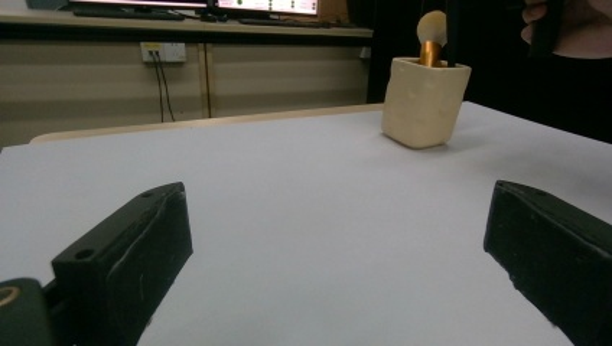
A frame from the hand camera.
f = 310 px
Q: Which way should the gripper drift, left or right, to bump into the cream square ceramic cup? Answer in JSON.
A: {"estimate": "right"}
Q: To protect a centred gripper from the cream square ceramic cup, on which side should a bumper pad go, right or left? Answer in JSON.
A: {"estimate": "right"}
